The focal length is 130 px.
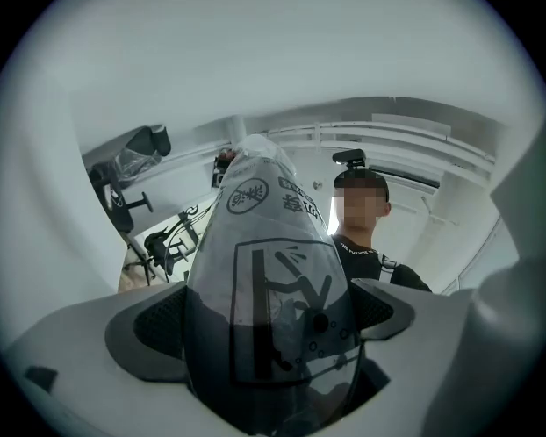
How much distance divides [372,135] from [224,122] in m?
2.004

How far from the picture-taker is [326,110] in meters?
1.588

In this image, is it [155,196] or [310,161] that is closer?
[155,196]

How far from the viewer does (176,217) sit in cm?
201.2

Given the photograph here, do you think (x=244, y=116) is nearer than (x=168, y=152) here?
No

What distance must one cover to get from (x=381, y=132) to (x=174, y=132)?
98.57 inches

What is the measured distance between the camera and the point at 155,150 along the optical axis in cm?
100.0

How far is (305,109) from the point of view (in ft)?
5.136

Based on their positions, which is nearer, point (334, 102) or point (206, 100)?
point (206, 100)

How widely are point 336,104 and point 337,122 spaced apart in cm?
30.4

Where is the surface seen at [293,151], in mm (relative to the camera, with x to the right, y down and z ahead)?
(451, -1456, 2664)

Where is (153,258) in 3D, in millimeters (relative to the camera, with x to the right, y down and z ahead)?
(-1548, 524, 1318)

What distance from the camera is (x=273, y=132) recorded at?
203.6cm

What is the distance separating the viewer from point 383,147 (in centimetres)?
114.5

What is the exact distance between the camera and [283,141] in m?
2.039

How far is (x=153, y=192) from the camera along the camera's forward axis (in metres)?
1.471

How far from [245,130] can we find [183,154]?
90.7 cm

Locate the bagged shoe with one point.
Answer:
(270, 284)
